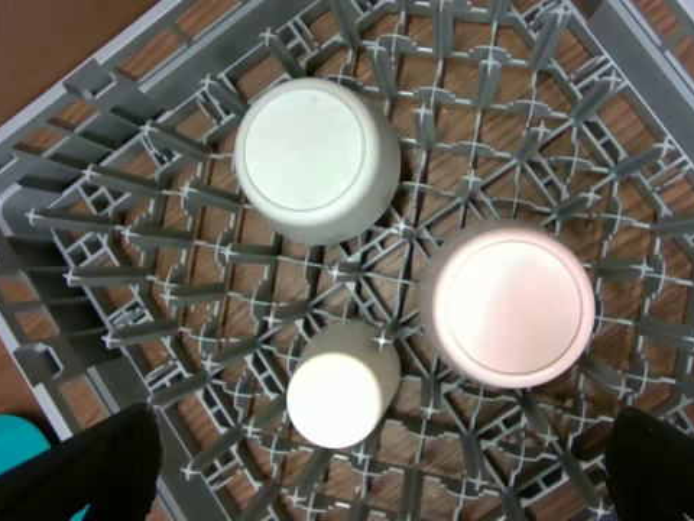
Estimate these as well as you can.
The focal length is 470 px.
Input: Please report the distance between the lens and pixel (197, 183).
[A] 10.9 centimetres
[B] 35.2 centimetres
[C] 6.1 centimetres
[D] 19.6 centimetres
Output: B
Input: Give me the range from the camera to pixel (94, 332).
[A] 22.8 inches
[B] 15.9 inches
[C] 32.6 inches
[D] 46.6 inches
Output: B
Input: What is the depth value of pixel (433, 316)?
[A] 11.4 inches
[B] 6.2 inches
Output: A
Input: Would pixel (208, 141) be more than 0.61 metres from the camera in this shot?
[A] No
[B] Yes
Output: A
